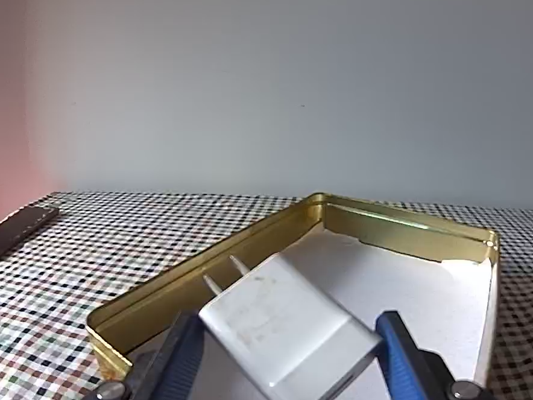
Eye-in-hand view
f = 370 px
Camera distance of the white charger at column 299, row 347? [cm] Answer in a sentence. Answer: The z-distance from the camera to the white charger at column 299, row 347 is 11.0 cm.
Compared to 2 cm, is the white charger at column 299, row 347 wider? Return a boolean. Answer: true
